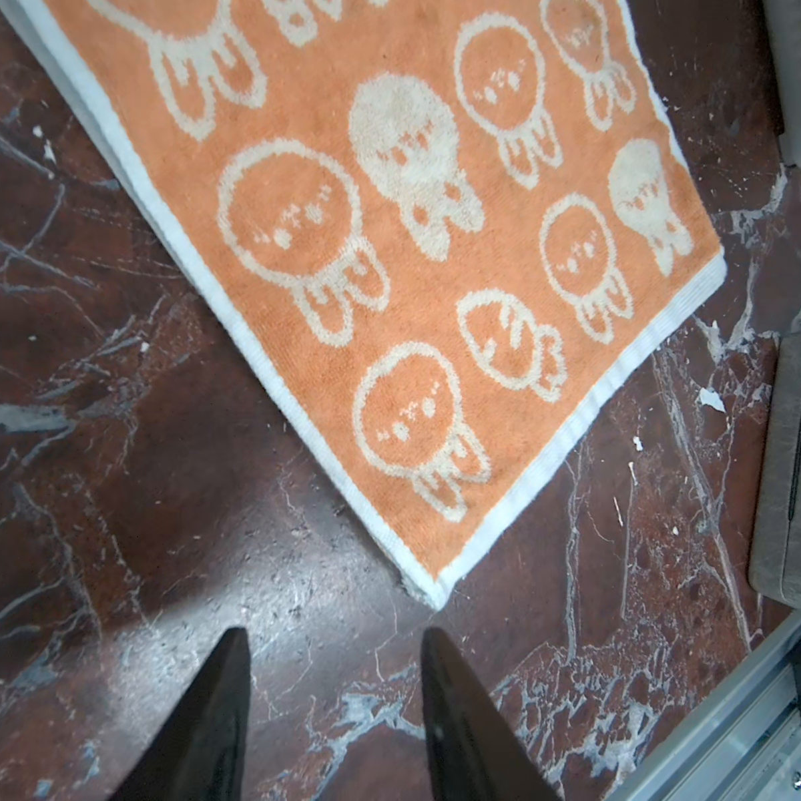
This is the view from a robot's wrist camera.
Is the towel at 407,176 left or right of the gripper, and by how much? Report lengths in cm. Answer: 3.0 centimetres to the right
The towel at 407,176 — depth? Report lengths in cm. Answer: 17.6 centimetres
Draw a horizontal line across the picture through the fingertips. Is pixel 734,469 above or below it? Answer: above
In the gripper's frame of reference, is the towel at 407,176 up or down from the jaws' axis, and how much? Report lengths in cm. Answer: 8.1 centimetres up
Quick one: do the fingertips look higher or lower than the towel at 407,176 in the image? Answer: lower
